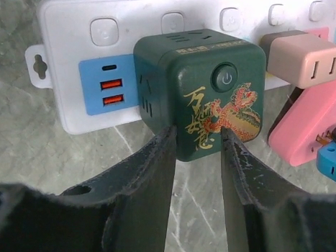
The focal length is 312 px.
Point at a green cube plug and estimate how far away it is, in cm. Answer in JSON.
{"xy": [201, 94], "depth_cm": 14.7}
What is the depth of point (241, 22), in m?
0.213
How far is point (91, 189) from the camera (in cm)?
7.4
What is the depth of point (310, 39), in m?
0.221
